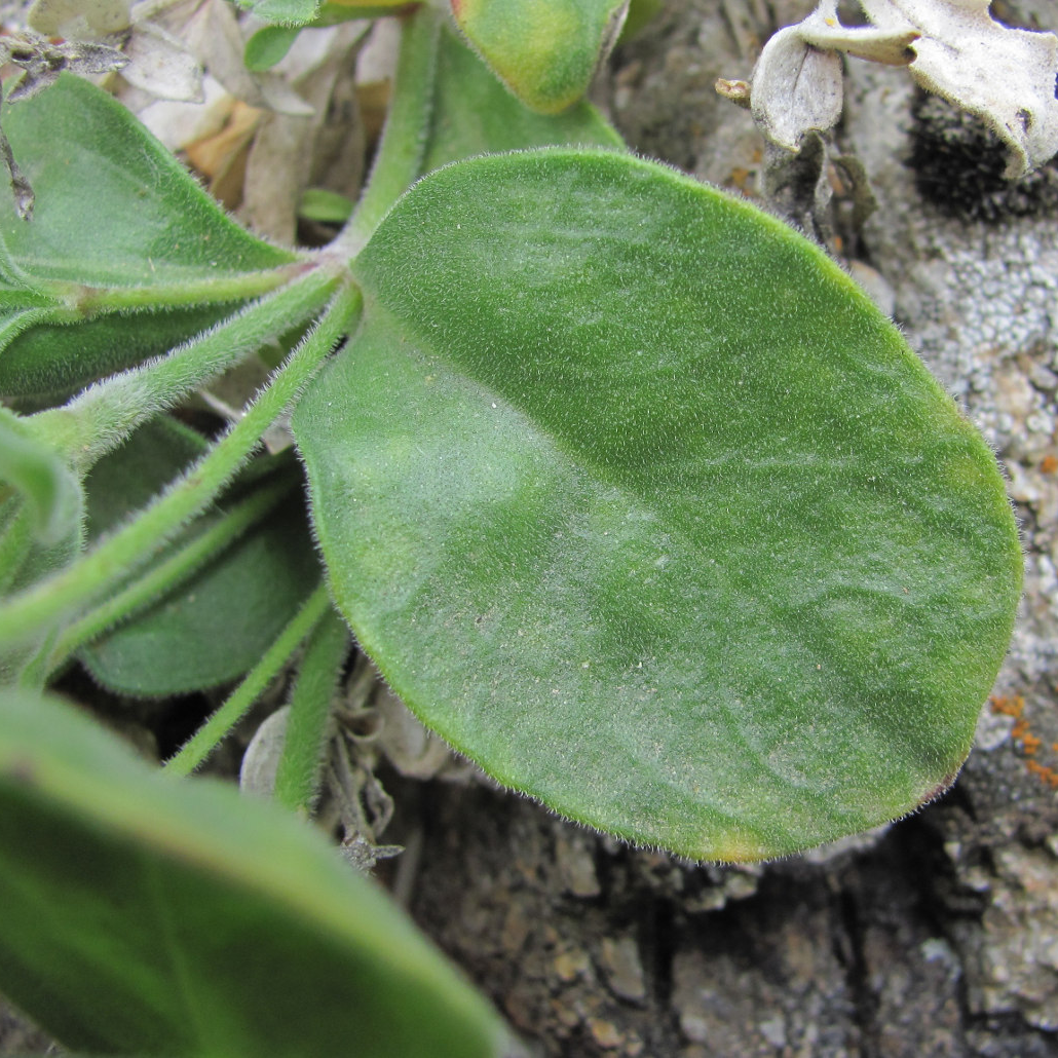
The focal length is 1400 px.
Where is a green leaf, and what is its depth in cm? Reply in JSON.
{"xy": [657, 507], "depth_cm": 9.4}
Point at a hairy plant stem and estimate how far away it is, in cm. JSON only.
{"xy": [174, 374], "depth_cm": 9.8}
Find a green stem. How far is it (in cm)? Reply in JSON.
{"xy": [143, 528], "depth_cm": 8.0}
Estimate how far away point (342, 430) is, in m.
0.096
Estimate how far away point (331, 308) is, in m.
0.104
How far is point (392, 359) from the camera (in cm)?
10.0
